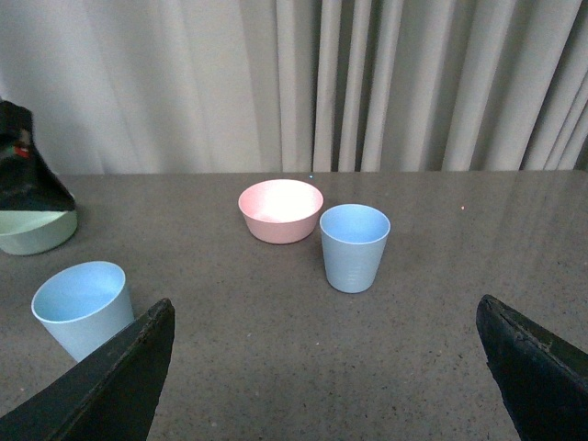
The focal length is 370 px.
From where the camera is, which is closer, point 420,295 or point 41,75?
point 420,295

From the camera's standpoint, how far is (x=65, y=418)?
60 millimetres

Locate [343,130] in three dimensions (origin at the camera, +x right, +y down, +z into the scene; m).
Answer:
(0.087, -0.167, 0.650)

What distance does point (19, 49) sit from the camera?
1.957ft

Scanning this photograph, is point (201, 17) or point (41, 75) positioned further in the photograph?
point (41, 75)

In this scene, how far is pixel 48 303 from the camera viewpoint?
32.4cm

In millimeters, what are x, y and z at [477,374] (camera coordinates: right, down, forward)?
(168, 137, 333)

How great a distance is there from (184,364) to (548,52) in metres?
0.66

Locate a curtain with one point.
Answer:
[367,84]

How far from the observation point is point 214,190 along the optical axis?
0.64 meters

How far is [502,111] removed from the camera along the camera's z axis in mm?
638

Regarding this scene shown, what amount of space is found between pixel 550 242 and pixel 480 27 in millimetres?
340

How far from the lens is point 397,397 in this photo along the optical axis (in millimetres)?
317

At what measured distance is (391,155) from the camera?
27.43 inches

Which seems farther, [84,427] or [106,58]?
[106,58]

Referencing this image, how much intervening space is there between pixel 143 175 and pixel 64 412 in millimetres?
699

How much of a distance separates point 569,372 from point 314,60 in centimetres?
59.0

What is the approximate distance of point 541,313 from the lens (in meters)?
0.39
